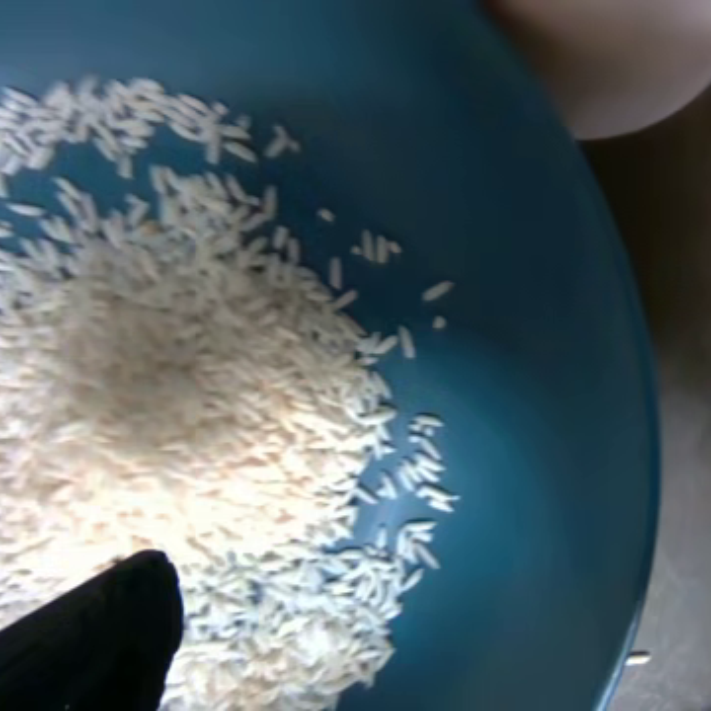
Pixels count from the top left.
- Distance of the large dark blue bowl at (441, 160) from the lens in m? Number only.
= 0.120
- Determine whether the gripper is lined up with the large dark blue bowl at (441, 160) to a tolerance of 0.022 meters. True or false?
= False.
